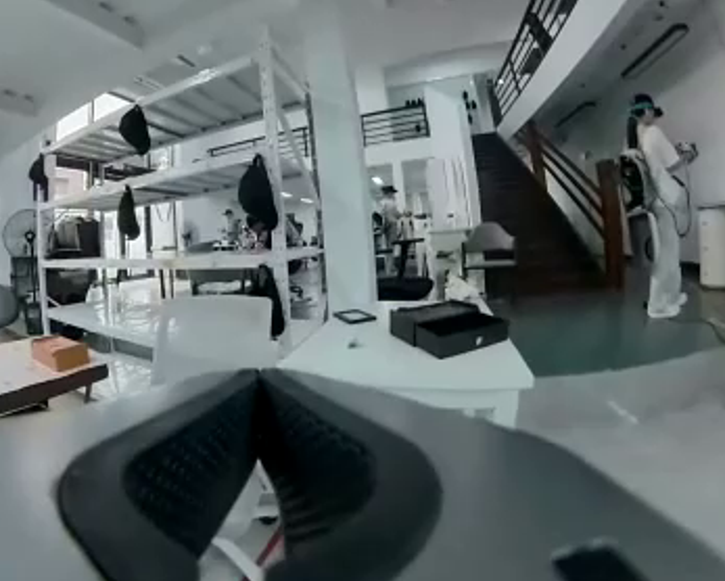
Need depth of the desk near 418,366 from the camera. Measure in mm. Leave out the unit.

806

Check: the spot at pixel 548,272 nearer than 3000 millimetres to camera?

no

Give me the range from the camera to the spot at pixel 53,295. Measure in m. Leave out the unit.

1.785

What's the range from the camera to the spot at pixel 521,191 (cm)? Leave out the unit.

467.8

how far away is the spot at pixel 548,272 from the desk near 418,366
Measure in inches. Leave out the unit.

151.0

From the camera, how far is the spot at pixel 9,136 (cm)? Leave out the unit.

204.9

